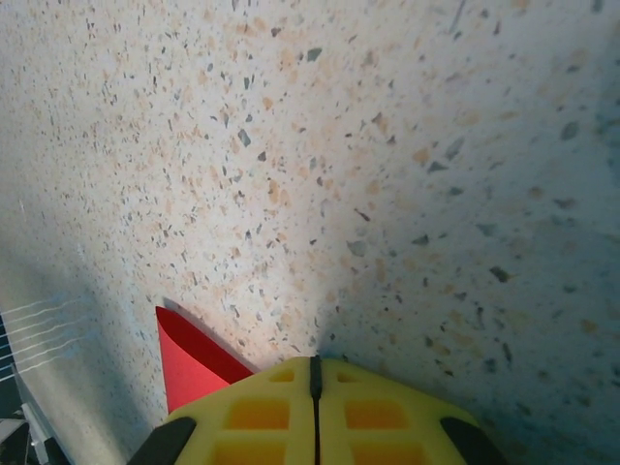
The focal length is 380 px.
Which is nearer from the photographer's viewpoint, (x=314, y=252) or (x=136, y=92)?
(x=314, y=252)

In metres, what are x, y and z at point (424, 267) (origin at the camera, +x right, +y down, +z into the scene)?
(0.021, 0.006, 0.069)

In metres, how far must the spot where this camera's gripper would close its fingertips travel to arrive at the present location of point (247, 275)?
0.033

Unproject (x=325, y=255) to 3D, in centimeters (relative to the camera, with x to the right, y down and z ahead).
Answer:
(0.3, 0.4, 8.5)

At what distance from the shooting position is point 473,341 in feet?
0.216

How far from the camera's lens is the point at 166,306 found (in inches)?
5.87

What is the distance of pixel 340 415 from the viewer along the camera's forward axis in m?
0.064

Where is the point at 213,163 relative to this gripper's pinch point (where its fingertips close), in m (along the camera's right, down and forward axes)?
(-0.028, -0.055, 0.012)

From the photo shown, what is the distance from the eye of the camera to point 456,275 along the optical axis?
0.213 feet

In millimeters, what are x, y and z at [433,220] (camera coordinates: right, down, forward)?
(21, -3, 65)

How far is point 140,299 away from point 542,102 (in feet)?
0.535

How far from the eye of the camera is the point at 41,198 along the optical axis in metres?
0.242

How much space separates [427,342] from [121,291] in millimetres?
157

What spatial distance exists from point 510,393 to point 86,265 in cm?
21.5

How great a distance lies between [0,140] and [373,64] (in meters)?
0.329

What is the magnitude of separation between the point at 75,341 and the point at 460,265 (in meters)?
0.296

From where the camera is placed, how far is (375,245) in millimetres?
75

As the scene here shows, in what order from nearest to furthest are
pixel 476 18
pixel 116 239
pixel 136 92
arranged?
pixel 476 18, pixel 136 92, pixel 116 239

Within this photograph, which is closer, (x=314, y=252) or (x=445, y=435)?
(x=445, y=435)

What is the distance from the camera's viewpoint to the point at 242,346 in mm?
118

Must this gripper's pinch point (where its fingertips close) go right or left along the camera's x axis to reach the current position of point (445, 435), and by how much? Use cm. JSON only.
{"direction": "right", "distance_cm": 1.9}

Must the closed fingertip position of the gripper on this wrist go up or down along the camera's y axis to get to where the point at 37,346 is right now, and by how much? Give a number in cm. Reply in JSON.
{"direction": "down", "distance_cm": 8.2}

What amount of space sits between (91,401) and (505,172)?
1.076ft

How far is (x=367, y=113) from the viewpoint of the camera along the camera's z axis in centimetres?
6.9

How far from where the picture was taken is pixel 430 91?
0.061 meters

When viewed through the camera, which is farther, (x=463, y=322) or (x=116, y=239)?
(x=116, y=239)

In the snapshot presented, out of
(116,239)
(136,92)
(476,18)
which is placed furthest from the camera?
(116,239)
